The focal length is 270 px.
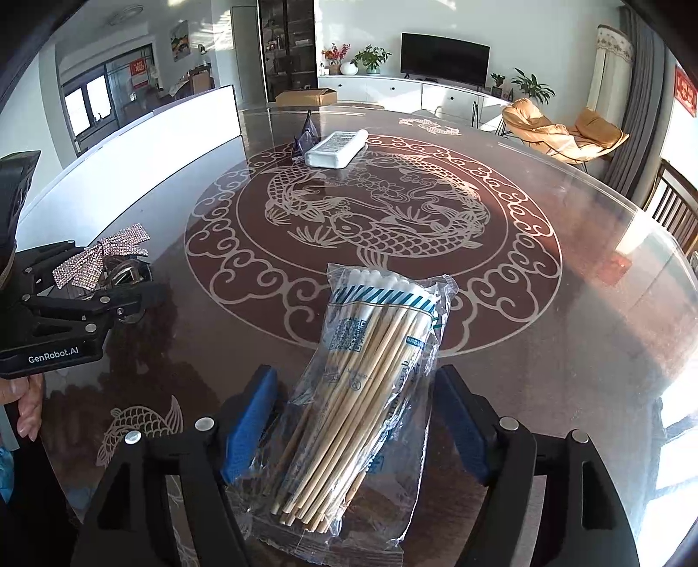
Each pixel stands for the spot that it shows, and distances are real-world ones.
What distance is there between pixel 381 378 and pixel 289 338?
0.062 meters

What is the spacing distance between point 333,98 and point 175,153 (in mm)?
2837

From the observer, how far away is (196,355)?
0.449 feet

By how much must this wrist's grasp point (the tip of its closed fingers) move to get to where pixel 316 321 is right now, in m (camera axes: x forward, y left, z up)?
(0.023, 0.022, 0.024)

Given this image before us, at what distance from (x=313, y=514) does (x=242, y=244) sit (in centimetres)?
18.6

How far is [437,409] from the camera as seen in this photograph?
11.2 cm

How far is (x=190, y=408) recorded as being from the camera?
11.8cm

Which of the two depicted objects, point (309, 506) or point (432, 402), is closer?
point (309, 506)

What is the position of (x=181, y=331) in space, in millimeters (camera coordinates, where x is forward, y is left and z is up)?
(147, 110, -20)

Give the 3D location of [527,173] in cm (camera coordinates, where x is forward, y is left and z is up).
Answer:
(29.7, -25.2, 18.3)

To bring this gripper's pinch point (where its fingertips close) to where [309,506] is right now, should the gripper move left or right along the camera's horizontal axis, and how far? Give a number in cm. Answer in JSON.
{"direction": "left", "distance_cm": 1.8}

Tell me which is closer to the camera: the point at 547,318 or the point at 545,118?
the point at 547,318

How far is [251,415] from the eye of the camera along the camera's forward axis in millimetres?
85

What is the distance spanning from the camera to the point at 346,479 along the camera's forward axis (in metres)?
0.087

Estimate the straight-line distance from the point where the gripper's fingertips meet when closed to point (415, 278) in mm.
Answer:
76

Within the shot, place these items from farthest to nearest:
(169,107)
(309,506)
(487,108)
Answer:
1. (487,108)
2. (169,107)
3. (309,506)

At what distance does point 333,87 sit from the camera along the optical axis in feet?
7.597

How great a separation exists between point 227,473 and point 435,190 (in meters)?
0.270

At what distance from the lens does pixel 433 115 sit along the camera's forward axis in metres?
2.165

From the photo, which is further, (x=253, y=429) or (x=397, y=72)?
(x=397, y=72)

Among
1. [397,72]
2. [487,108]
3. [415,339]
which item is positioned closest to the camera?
[415,339]

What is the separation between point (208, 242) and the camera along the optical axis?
200mm

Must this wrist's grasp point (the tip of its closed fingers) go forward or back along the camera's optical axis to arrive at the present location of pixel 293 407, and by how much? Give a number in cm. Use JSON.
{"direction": "back", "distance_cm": 1.9}

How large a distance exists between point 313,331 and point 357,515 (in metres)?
0.099

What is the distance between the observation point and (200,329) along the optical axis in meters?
0.148

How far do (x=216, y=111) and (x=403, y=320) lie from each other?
0.443 metres

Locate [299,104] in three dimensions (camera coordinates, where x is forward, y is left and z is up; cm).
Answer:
(231.8, 57.7, 213.6)
